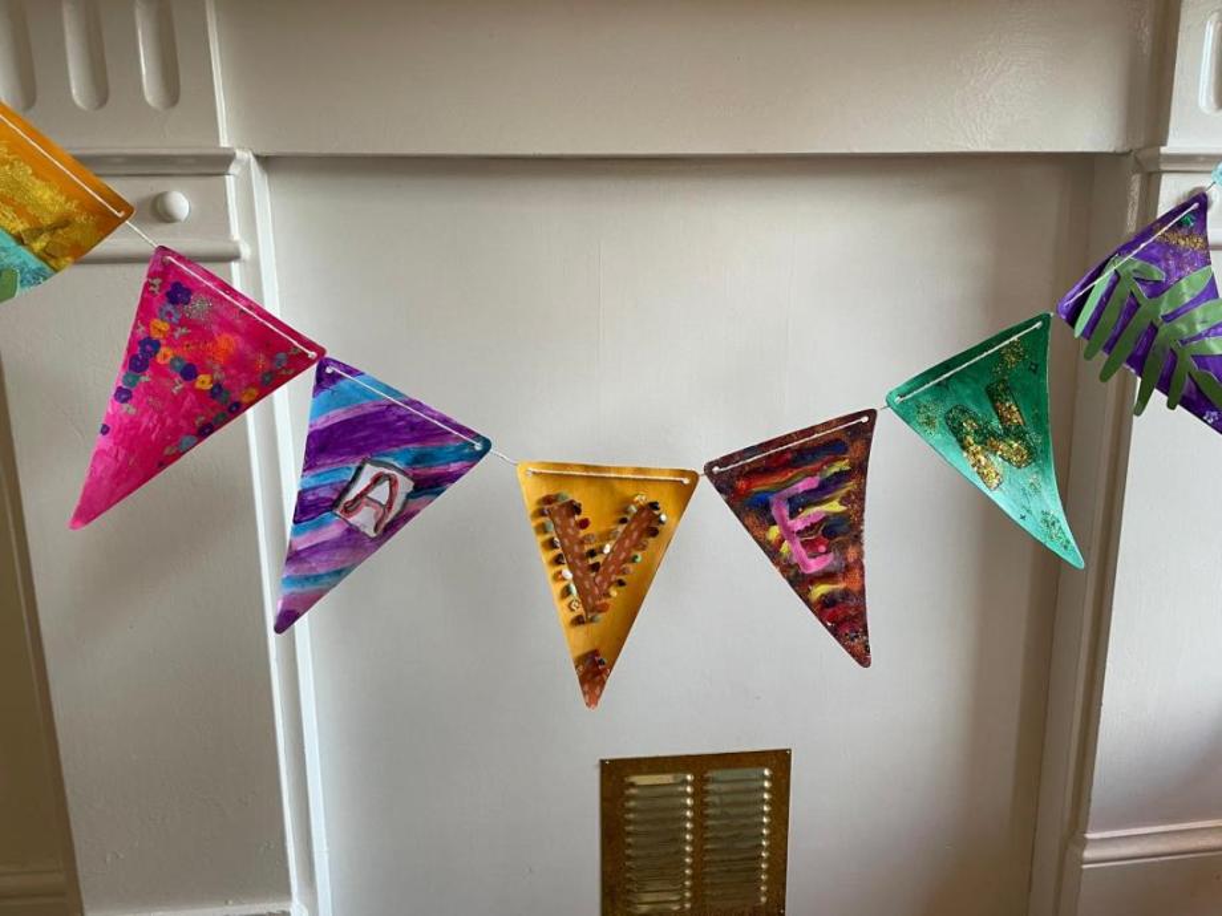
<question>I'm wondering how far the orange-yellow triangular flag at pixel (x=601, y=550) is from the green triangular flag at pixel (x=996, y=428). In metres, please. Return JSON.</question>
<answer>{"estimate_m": 0.47}</answer>
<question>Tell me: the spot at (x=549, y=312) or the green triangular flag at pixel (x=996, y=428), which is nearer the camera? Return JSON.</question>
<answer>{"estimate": "green triangular flag at pixel (x=996, y=428)"}</answer>
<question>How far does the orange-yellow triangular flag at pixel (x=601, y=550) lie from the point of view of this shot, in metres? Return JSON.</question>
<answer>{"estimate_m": 1.50}</answer>
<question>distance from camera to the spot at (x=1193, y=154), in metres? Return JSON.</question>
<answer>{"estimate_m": 1.63}</answer>
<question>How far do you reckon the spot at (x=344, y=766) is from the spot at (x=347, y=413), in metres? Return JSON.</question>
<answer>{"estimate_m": 0.61}</answer>
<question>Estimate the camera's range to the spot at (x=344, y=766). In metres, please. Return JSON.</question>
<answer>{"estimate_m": 1.79}</answer>
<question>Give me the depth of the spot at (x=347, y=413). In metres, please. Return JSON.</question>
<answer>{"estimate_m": 1.42}</answer>
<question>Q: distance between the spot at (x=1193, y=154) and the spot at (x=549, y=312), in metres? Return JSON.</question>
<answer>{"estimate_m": 0.84}</answer>
